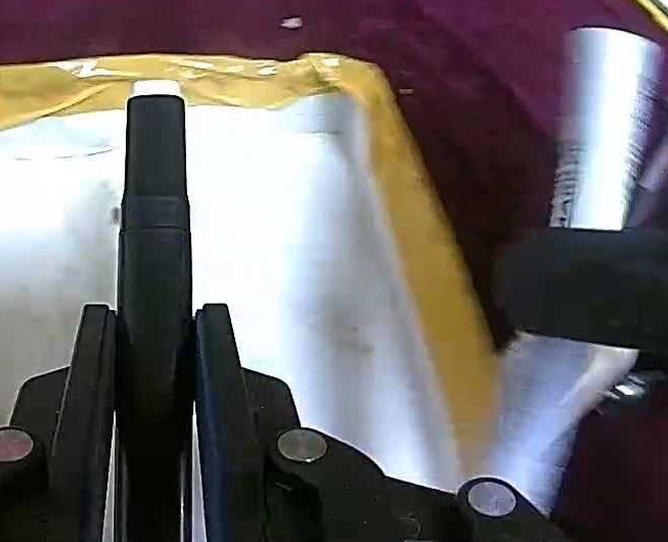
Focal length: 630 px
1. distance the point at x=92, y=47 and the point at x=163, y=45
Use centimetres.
2.9 cm
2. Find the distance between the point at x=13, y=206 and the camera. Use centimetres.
18.3 cm
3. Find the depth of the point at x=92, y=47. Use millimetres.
224 mm
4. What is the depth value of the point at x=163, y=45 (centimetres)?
23.4 cm
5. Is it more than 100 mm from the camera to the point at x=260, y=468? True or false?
False
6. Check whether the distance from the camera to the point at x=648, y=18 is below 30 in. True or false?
True
